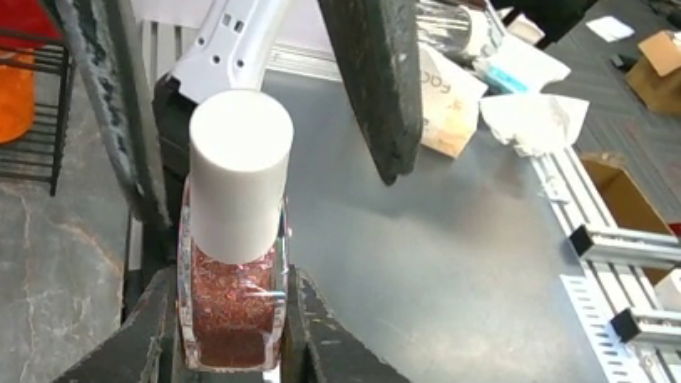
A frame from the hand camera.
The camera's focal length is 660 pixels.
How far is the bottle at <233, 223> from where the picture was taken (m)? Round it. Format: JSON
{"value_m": 0.11}
